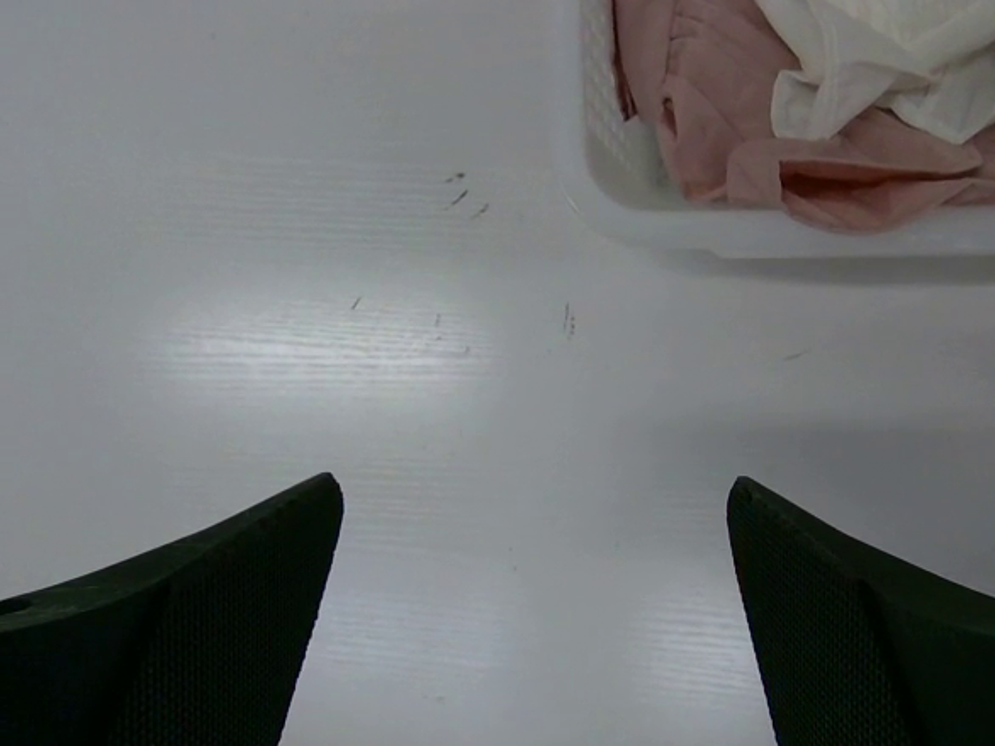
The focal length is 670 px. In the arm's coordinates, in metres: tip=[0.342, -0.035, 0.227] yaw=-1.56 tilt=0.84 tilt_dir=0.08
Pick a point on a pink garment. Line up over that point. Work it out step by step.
Pink garment: at (713, 85)
Spot straight below the gripper: (582, 424)
Offset right in the picture ≈ 0.059 m
Offset up in the picture ≈ 0.145 m
Picture right, in the arm's axes = (cos(yaw), sin(yaw)) = (cos(-1.56), sin(-1.56)) = (0.011, -1.000)
Picture up, in the arm's axes = (-sin(yaw), cos(yaw)) = (1.000, 0.011)
Move = offset right · picture right + offset up · picture up = 0.059 · (0.011, -1.000) + 0.145 · (1.000, 0.011) = (0.146, -0.057) m
Goal = tip + move = (0.342, -0.035) + (0.146, -0.057) = (0.488, -0.092) m
Distance to move = √(0.146² + (-0.057)²) = 0.157 m
Lined up before the move (within 0.02 m)? 0.157 ≥ 0.02, so no
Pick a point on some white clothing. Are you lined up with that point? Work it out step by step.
White clothing: at (900, 68)
Spot straight below the gripper: (582, 424)
Offset right in the picture ≈ 0.130 m
Offset up in the picture ≈ 0.147 m
Picture right, in the arm's axes = (cos(yaw), sin(yaw)) = (cos(-1.56), sin(-1.56)) = (0.011, -1.000)
Picture up, in the arm's axes = (-sin(yaw), cos(yaw)) = (1.000, 0.011)
Move = offset right · picture right + offset up · picture up = 0.130 · (0.011, -1.000) + 0.147 · (1.000, 0.011) = (0.148, -0.128) m
Goal = tip + move = (0.342, -0.035) + (0.148, -0.128) = (0.490, -0.163) m
Distance to move = √(0.148² + (-0.128)²) = 0.196 m
Lined up (within 0.02 m)? 0.196 ≥ 0.02, so no
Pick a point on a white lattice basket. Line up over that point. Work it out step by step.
White lattice basket: at (810, 237)
Spot straight below the gripper: (582, 424)
Offset right in the picture ≈ 0.090 m
Offset up in the picture ≈ 0.077 m
Picture right, in the arm's axes = (cos(yaw), sin(yaw)) = (cos(-1.56), sin(-1.56)) = (0.011, -1.000)
Picture up, in the arm's axes = (-sin(yaw), cos(yaw)) = (1.000, 0.011)
Move = offset right · picture right + offset up · picture up = 0.090 · (0.011, -1.000) + 0.077 · (1.000, 0.011) = (0.078, -0.089) m
Goal = tip + move = (0.342, -0.035) + (0.078, -0.089) = (0.420, -0.124) m
Distance to move = √(0.078² + (-0.089)²) = 0.118 m
Lined up before the move (within 0.02 m)? 0.118 ≥ 0.02, so no
